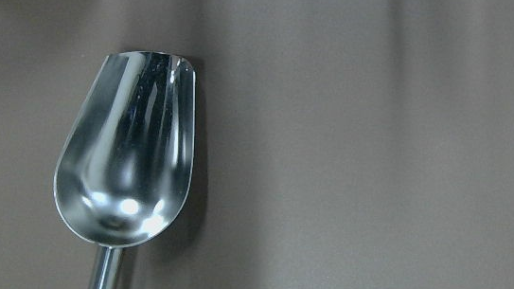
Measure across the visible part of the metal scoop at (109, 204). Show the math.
Real size ≈ 7.5 cm
Endpoints: (54, 180), (165, 229)
Size in pixels = sqrt((165 - 54)^2 + (229 - 180)^2) = 121 px
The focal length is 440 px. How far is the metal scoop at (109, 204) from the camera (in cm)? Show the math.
Depth = focal length * real size / size in pixels = 440 * 7.5 / 121 = 27.3 cm
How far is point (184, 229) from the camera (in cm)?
30.4
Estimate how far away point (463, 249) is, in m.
0.294
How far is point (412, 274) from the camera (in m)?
0.296
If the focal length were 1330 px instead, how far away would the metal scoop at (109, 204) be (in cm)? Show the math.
Depth = focal length * real size / size in pixels = 1330 * 7.5 / 121 = 82.4 cm
